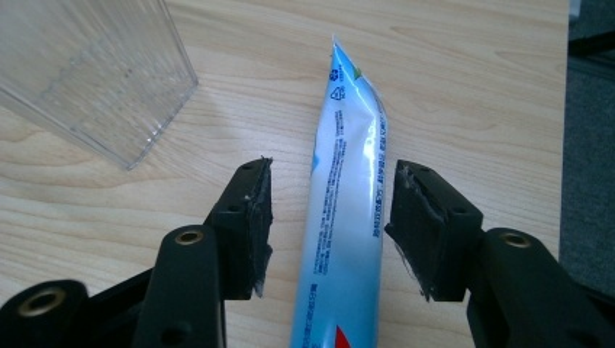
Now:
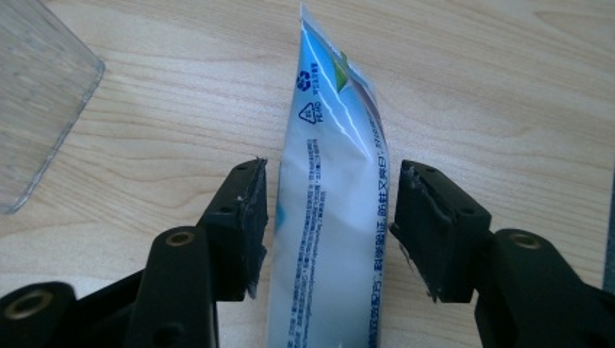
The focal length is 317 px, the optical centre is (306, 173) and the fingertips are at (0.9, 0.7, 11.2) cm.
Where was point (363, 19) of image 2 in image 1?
[374, 55]
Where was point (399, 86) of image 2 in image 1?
[399, 96]
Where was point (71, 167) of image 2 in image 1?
[170, 142]
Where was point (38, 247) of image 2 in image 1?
[143, 192]
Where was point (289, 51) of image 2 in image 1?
[322, 74]
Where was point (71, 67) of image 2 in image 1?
[177, 81]
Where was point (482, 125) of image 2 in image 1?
[460, 122]
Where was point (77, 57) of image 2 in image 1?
[181, 75]
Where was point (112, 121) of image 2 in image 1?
[200, 114]
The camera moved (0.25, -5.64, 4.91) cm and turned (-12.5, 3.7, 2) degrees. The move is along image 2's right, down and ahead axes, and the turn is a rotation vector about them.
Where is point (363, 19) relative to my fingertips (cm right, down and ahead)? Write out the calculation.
In image 1: (374, 55)
Lens distortion: small
Corrected for the turn = (374, 55) rotated by (12.5, -3.7, -2) degrees = (354, -32)
Parallax in y = -32 - 19 = -51 px
Pixels from centre = -32 - 173 = -205 px
Depth = (focal length * move down - pixels from centre * move ahead) / parallax = (317 * (-5.64) - (-205) * 4.91) / (-51) = (-1787.88 - (-1006.55)) / (-51) = -781.33 / (-51) = 15.3 cm
Right of the camera = (x - centre x) * depth / focal length = (363 - 306) * 15.3 / 317 = 2.8 cm
Down from the camera = (y - centre y) * depth / focal length = (19 - 173) * 15.3 / 317 = -7.4 cm
Offset = (right, down, depth) - fingertips = (2.8, -7.4, 15.3) - (0.9, 0.7, 11.2) = (1.9, -8.1, 4.1) cm
Between the fingers? no
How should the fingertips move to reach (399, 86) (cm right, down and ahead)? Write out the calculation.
In image 1: (399, 96)
Lens distortion: small
Corrected for the turn = (399, 96) rotated by (12.5, -3.7, -2) degrees = (380, 16)
Parallax in y = 16 - 86 = -70 px
Pixels from centre = 16 - 173 = -157 px
Depth = (focal length * move down - pixels from centre * move ahead) / parallax = (317 * (-5.64) - (-157) * 4.91) / (-70) = (-1787.88 - (-770.87)) / (-70) = -1017.01 / (-70) = 14.5 cm
Right of the camera = (x - centre x) * depth / focal length = (399 - 306) * 14.5 / 317 = 4.3 cm
Down from the camera = (y - centre y) * depth / focal length = (86 - 173) * 14.5 / 317 = -4.0 cm
Offset = (right, down, depth) - fingertips = (4.3, -4.0, 14.5) - (0.9, 0.7, 11.2) = (3.4, -4.7, 3.3) cm
Between the fingers? no
